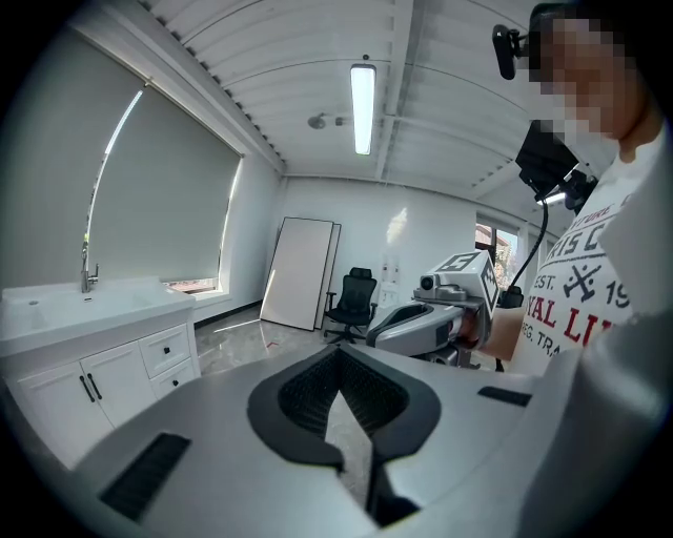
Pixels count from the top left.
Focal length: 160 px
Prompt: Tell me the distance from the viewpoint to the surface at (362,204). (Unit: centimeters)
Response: 289 cm

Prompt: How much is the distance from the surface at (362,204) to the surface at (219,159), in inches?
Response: 98 in

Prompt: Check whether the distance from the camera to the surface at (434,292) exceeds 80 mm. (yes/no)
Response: yes

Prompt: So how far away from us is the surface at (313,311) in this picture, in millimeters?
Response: 2380 mm

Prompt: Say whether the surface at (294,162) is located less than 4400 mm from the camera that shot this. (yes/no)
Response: yes

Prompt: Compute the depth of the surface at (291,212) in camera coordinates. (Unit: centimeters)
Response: 305 cm

